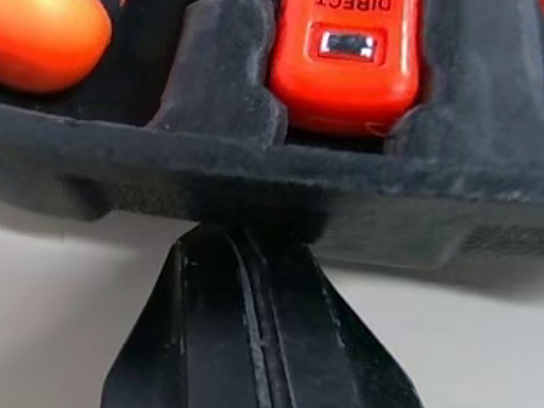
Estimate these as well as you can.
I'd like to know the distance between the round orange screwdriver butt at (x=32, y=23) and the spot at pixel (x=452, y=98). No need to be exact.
They're about 2 inches apart.
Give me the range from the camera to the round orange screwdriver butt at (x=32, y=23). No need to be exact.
4 inches, roughly.
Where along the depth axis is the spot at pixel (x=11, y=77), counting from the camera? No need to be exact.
I'd estimate 4 inches.
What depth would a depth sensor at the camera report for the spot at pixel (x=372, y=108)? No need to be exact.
Close to 4 inches.
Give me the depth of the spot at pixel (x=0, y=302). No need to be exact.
About 4 inches from the camera.
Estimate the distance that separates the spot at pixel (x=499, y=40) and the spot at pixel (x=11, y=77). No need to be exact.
Straight line: 3 inches.
